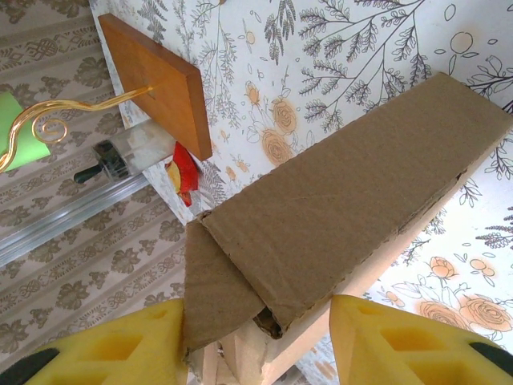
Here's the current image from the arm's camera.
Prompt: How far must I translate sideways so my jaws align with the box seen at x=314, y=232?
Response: It's 1.5 centimetres to the right.

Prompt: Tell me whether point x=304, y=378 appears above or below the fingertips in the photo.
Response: In the photo, point x=304, y=378 is below the fingertips.

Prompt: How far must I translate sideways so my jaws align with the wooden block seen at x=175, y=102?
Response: It's 9.7 centimetres to the left.

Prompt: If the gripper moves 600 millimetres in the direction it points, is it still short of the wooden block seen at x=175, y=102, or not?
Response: nope

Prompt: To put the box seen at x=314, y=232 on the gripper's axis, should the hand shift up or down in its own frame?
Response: It's up in the gripper's frame.

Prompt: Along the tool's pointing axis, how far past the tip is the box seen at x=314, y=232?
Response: 0.9 centimetres forward.

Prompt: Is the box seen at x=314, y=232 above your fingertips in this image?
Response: Yep.

